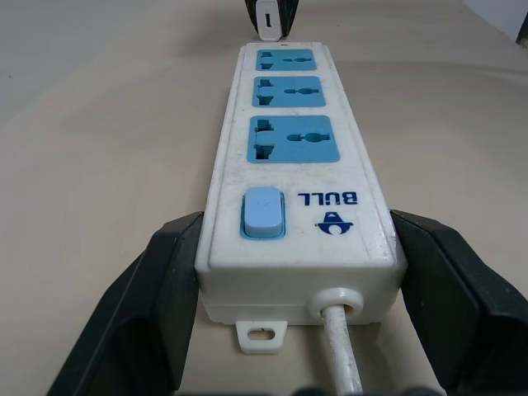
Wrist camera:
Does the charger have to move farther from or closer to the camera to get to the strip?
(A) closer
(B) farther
(A) closer
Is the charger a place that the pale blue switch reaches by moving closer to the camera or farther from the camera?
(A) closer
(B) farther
(B) farther
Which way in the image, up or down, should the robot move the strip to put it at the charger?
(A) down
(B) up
(B) up
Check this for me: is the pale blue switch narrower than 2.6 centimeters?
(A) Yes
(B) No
(A) Yes
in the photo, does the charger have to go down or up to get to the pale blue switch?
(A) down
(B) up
(A) down
